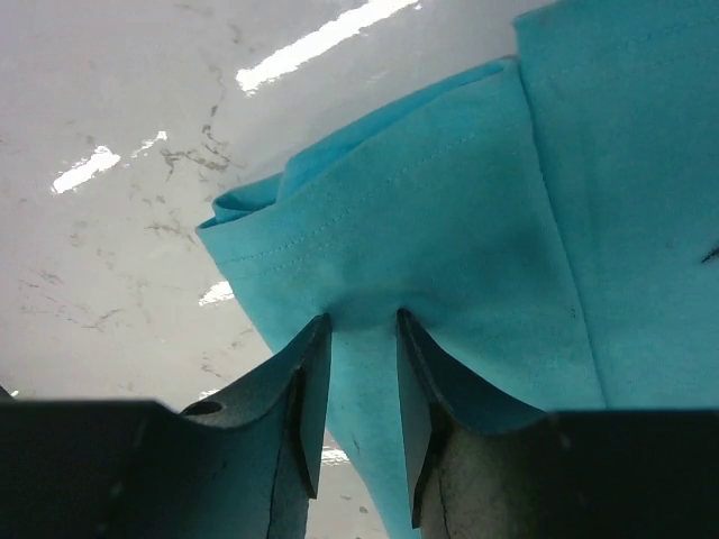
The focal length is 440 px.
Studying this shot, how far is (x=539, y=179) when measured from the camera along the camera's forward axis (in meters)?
0.114

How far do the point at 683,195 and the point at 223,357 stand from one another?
169mm

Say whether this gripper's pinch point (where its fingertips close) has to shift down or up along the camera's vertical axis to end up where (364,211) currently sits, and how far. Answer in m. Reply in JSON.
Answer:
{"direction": "up", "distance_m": 0.036}

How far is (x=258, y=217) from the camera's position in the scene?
13.7 centimetres

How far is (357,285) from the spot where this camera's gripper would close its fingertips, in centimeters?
1.6

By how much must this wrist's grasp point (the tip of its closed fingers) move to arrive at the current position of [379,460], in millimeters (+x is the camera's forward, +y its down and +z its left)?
(32, 60, -7)

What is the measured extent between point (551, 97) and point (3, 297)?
24.3 cm

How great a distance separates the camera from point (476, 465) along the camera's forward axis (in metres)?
0.048

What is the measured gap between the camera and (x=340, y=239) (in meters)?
0.135

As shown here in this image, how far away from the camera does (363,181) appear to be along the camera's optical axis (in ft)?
0.410

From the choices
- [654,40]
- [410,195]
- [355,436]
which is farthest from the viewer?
[355,436]

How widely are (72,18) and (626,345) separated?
0.191 meters

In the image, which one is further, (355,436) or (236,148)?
(355,436)

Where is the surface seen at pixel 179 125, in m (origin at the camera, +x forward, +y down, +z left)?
(0.135, -0.045, 0.058)

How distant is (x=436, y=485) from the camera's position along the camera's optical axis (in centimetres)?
7.7

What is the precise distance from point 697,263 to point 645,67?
0.177 ft

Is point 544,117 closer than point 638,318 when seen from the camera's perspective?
Yes

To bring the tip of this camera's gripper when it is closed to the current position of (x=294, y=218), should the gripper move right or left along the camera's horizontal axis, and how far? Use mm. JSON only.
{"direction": "left", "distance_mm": 20}

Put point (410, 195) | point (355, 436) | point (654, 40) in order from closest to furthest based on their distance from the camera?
1. point (654, 40)
2. point (410, 195)
3. point (355, 436)

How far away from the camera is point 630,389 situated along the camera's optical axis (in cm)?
14.0

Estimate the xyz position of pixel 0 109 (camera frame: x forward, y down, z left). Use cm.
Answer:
(15.0, -5.6, 12.6)

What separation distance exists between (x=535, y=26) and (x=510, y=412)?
0.276 feet

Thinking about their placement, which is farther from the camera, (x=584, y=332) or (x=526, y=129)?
(x=584, y=332)

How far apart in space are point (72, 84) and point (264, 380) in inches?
4.67

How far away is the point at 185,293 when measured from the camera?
171 millimetres

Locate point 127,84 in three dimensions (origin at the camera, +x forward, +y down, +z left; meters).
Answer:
(0.133, -0.057, 0.073)

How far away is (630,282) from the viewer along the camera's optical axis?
123 millimetres
